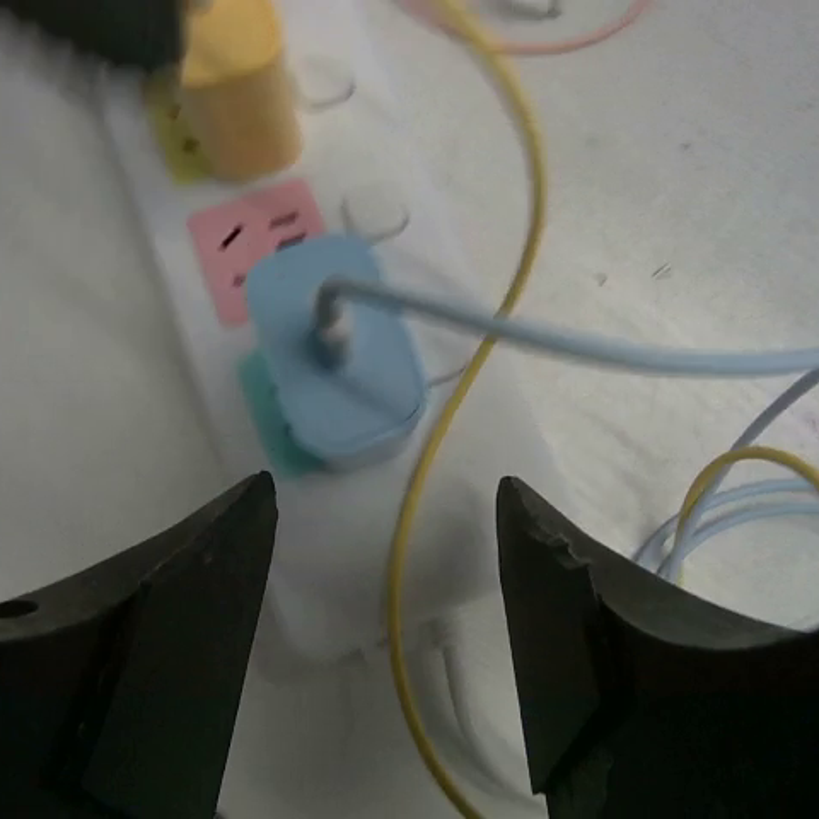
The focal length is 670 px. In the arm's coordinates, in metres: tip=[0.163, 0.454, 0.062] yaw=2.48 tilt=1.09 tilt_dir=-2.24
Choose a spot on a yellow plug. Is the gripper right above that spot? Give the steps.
Yellow plug: pixel (234, 77)
Going straight down, the gripper lands at: (385, 502)
Offset right in the image: about -0.032 m
Offset up in the image: about 0.087 m
Image right, in the arm's axes = (cos(yaw), sin(yaw)) = (cos(2.48), sin(2.48)) = (-0.789, 0.614)
Image up, in the arm's axes = (-sin(yaw), cos(yaw)) = (-0.614, -0.789)
Move = offset right * image right + offset up * image up = -0.032 * (-0.789, 0.614) + 0.087 * (-0.614, -0.789) = (-0.028, -0.088) m
Goal = tip + move = (0.163, 0.454) + (-0.028, -0.088) = (0.135, 0.366) m
Length of the move = sqrt((-0.028)^2 + (-0.088)^2) = 0.092 m
Lined up (within 0.02 m)? 0.092 >= 0.02, so no
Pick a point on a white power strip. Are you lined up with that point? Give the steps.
White power strip: pixel (360, 183)
Going straight down, the gripper lands at: (385, 502)
Offset right in the image: about -0.008 m
Offset up in the image: about 0.089 m
Image right, in the arm's axes = (cos(yaw), sin(yaw)) = (cos(2.48), sin(2.48)) = (-0.789, 0.614)
Image up, in the arm's axes = (-sin(yaw), cos(yaw)) = (-0.614, -0.789)
Move = offset right * image right + offset up * image up = -0.008 * (-0.789, 0.614) + 0.089 * (-0.614, -0.789) = (-0.048, -0.075) m
Goal = tip + move = (0.163, 0.454) + (-0.048, -0.075) = (0.115, 0.379) m
Length of the move = sqrt((-0.048)^2 + (-0.075)^2) = 0.089 m
Lined up (within 0.02 m)? 0.089 >= 0.02, so no
